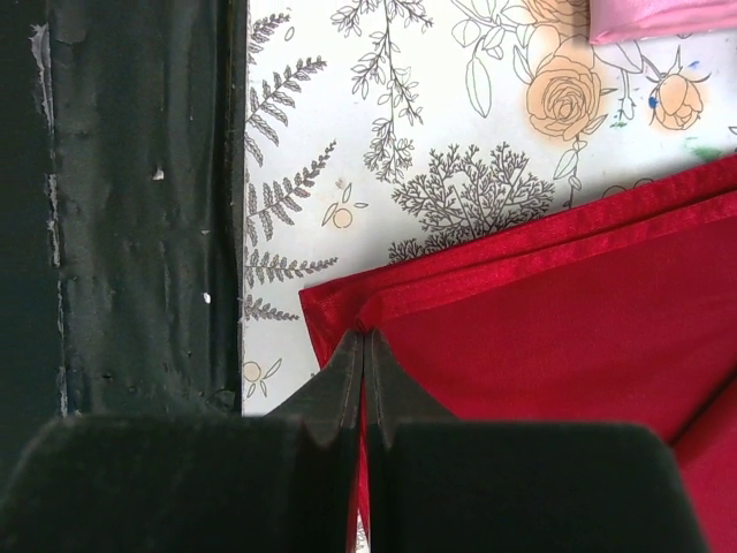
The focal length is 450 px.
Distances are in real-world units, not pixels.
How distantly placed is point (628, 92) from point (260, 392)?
0.179 meters

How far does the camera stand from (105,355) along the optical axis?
0.188 m

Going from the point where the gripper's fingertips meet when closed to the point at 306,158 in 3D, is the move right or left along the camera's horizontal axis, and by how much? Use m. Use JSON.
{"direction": "left", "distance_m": 0.022}

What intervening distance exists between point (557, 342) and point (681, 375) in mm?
52

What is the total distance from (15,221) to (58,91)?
0.054 m

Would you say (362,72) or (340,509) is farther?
(362,72)

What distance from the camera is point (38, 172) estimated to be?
174 mm

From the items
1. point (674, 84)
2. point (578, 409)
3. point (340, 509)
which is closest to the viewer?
point (340, 509)

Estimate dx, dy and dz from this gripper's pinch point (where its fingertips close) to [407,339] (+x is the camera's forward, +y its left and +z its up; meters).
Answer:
(0.021, -0.016, -0.003)

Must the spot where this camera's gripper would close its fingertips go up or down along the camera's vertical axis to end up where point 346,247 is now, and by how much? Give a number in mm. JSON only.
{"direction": "up", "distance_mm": 32}

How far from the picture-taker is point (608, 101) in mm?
159

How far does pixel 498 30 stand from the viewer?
15.7 centimetres

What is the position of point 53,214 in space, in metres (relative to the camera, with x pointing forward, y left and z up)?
(0.177, 0.125, 0.026)

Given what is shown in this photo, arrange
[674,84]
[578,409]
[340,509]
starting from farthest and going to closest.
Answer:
[578,409], [674,84], [340,509]

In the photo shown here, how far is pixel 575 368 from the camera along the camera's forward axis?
0.174 meters

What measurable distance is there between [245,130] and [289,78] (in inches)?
0.97

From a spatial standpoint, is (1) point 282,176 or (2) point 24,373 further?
(2) point 24,373

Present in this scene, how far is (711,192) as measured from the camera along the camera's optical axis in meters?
0.158

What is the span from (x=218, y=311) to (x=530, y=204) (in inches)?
5.05

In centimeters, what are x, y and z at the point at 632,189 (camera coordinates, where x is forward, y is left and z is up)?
(15.8, -9.3, 3.2)

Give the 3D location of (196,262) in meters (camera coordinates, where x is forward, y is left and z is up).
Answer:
(0.179, 0.068, 0.008)

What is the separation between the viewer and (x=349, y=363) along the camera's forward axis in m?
0.109

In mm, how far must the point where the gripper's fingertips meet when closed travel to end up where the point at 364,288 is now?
25

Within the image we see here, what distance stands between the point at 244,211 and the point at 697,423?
0.198m

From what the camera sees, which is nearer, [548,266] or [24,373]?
[548,266]

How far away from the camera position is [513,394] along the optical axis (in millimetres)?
177

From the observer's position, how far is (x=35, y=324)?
186 mm
